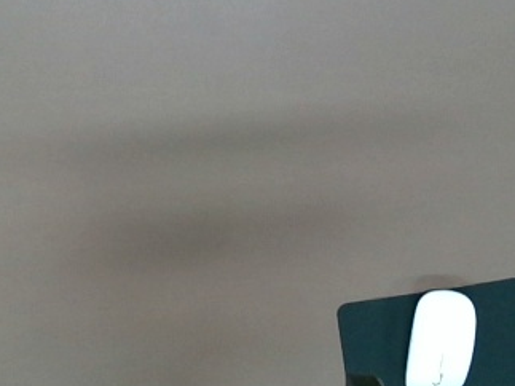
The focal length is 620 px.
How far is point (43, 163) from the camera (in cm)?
56.9
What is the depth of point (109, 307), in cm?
60.4
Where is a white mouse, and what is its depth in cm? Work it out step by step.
Pixel: (440, 354)
Opposite edges: (410, 338), (472, 348)
Size in the image = sqrt((472 - 410)^2 + (348 - 338)^2) = 63 px
True size: about 5.8 cm
Distance from the camera = focal length * true size / size in the image = 620 * 5.8 / 63 = 57.1 cm
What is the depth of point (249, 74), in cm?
54.0
